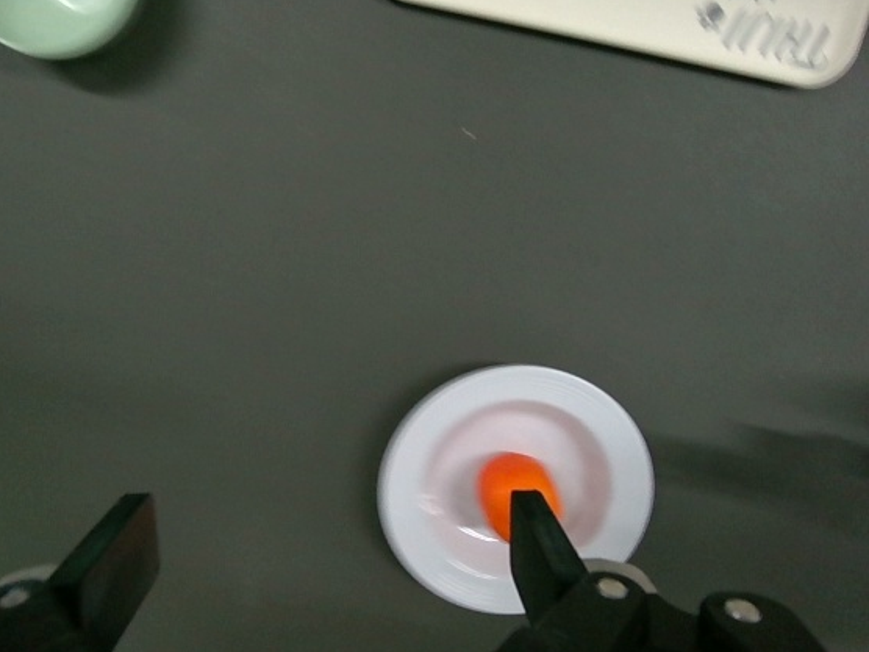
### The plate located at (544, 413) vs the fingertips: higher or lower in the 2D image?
higher

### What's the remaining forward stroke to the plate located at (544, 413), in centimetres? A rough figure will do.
33 cm

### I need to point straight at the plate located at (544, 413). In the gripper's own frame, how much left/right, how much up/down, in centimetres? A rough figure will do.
15 cm to the right, 6 cm down

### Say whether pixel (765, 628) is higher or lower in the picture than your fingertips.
lower

